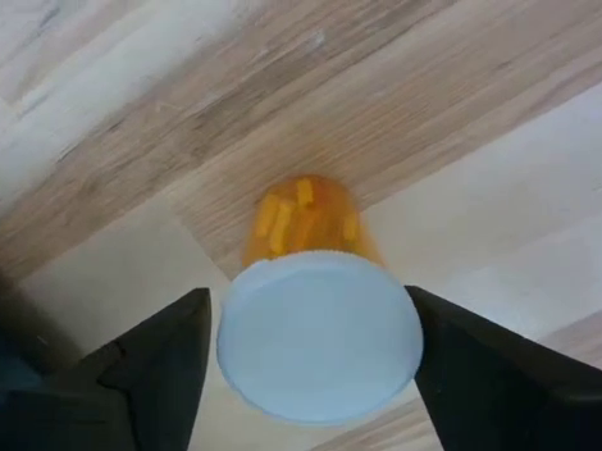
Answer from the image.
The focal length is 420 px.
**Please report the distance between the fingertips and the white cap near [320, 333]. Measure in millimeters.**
Approx. 24 mm

